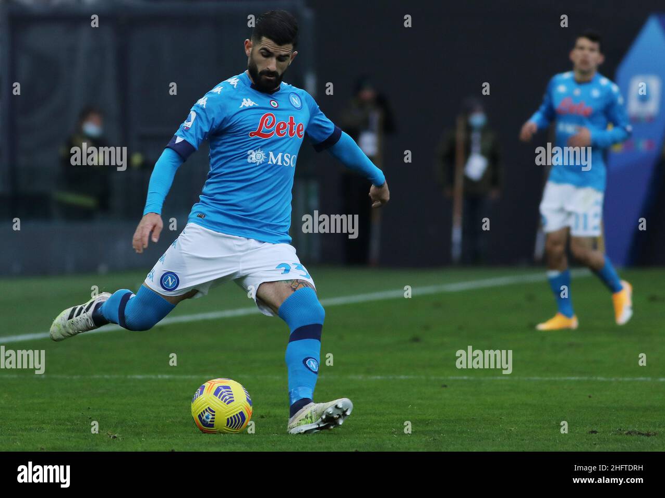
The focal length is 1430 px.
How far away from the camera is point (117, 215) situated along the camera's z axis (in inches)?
806

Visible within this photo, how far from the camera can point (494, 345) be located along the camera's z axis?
37.5 ft

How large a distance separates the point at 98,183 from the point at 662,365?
11.7 meters

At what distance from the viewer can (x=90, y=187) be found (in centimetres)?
2026

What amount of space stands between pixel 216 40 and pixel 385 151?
10.7 ft

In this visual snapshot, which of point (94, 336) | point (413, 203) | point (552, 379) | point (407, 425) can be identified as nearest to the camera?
point (407, 425)

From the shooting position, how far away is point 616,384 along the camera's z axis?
30.2ft

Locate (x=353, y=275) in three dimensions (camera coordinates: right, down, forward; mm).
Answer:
(297, 376, 20407)

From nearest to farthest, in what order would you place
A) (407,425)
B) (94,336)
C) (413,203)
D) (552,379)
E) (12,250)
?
(407,425) < (552,379) < (94,336) < (12,250) < (413,203)

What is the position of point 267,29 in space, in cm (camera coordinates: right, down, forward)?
(-33, -112, 730)

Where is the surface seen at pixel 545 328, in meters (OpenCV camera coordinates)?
(1.88, 0.71, 12.64)

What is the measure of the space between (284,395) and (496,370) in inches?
77.7

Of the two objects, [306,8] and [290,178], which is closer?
[290,178]

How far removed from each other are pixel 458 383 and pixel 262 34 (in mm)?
3043

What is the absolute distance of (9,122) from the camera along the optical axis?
74.6 feet

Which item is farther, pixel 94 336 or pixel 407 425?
pixel 94 336

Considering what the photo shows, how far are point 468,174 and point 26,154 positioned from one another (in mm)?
7026

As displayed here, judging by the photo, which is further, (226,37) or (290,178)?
(226,37)

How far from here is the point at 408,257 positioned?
75.8 ft

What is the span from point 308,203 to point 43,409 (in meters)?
14.6

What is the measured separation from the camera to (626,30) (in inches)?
858

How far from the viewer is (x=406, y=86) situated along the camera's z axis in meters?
23.0

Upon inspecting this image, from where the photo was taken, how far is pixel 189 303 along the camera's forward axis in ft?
51.2
